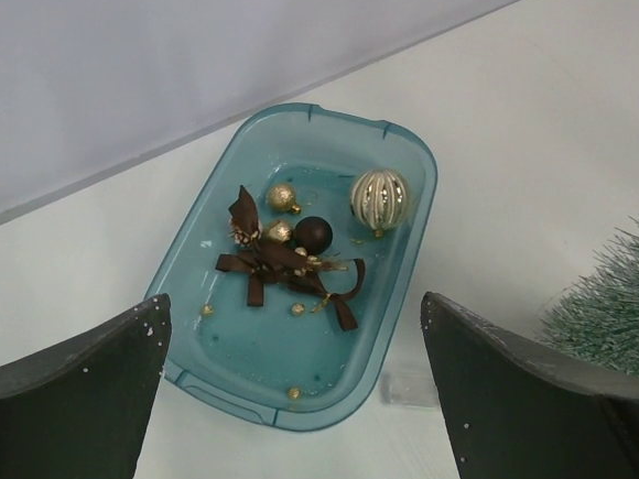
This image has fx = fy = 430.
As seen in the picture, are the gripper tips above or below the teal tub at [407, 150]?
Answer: below
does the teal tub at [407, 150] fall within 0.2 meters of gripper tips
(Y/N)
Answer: N
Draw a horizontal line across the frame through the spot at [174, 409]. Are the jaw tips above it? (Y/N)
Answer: Y
